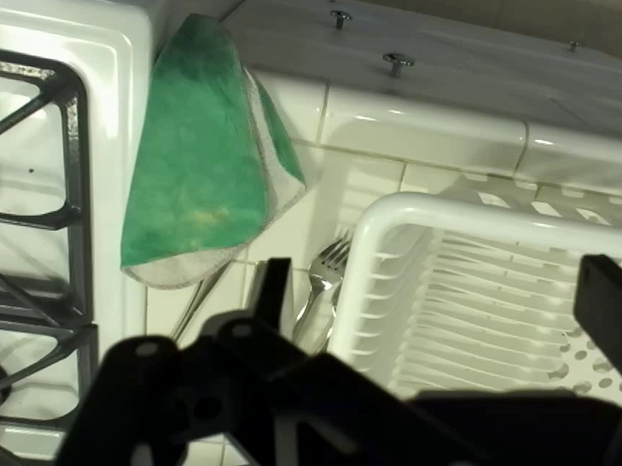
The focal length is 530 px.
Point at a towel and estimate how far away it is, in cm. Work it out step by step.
Pixel: (217, 175)
Endpoints: (140, 144), (303, 175)
Size in pixels = sqrt((303 - 140)^2 + (175 - 144)^2) = 166 px
Real size ≈ 12.1 cm
Distance = focal length * real size / size in pixels = 530 * 12.1 / 166 = 38.6 cm
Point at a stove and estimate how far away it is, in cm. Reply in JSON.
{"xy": [14, 51], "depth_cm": 36.6}
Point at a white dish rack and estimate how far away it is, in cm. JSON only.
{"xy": [455, 322], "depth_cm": 47.7}
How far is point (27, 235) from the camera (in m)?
0.457
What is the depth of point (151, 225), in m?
0.415
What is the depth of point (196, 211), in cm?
40.6
